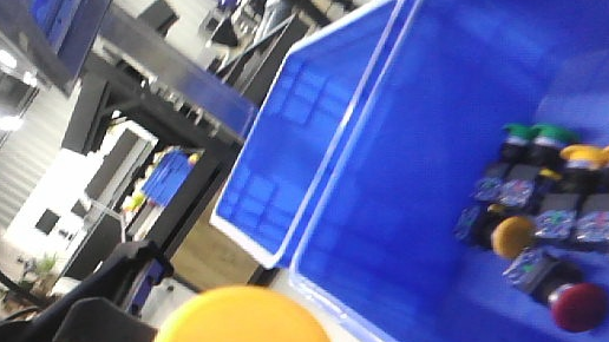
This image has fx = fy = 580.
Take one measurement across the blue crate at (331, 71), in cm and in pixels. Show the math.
True span ≈ 31.7 cm
Edge pixels: (245, 248), (359, 10)
Span in pixels = √((359 − 245)² + (248 − 10)²) = 264 px
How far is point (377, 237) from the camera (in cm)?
56.4
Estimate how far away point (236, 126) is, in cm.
101.7
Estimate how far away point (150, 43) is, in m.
0.959
